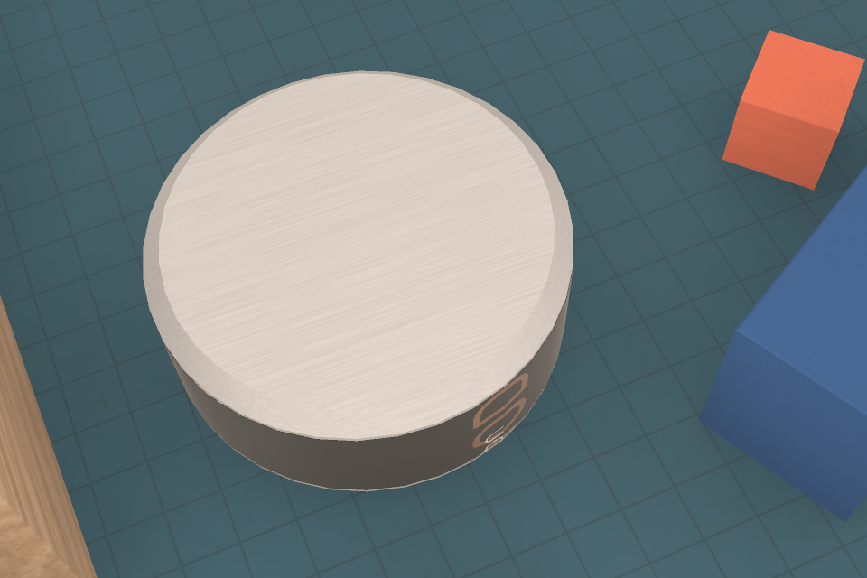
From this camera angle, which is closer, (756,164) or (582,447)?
(582,447)

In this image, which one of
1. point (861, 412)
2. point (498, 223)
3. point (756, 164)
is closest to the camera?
point (861, 412)

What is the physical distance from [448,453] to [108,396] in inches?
3.00

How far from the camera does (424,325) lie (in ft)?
0.743

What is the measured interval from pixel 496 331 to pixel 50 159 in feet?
0.420

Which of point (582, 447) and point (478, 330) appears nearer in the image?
point (478, 330)

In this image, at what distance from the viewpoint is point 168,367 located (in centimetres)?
26.3

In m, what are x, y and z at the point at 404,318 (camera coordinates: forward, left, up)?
(0.227, 0.005, -0.005)

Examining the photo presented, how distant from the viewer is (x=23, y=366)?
25.3cm

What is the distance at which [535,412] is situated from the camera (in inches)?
10.05

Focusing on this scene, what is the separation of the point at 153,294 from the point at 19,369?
3.4 centimetres

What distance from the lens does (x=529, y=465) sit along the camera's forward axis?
249 mm

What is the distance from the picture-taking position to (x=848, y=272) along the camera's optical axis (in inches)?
8.77

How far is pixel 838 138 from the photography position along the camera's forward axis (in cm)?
28.8

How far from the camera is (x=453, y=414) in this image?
0.222 metres

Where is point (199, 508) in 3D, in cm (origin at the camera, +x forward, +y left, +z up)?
(24.7, 4.7, -4.4)
